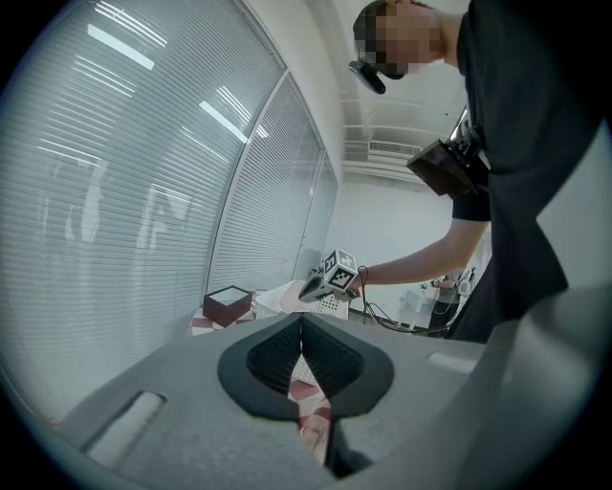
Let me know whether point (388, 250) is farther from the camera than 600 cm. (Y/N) N
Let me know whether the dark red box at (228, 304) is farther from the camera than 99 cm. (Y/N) N
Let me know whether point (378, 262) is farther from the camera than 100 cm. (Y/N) Y
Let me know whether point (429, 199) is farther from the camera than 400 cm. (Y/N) N
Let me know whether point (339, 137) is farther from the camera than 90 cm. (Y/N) Y
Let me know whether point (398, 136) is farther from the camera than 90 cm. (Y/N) Y
